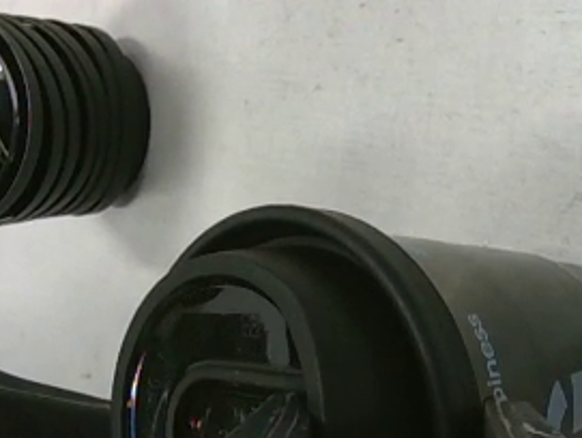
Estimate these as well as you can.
> Give me the depth of the cup at (529,355). Report lengths in mm.
161 mm
> Give me the depth of the surface at (269,89). Report lengths in mm.
335 mm
> Give me the depth of the surface at (372,95). Report lengths in mm.
288 mm
> Give me the depth of the surface at (510,325). Report lengths in mm.
159 mm
> Give me the depth of the surface at (454,402). Report lengths in mm.
134 mm
> Give me the depth of the surface at (406,280). Report lengths in mm.
143 mm
> dist the surface at (454,402) to the cup at (529,355), in mm?
34 mm
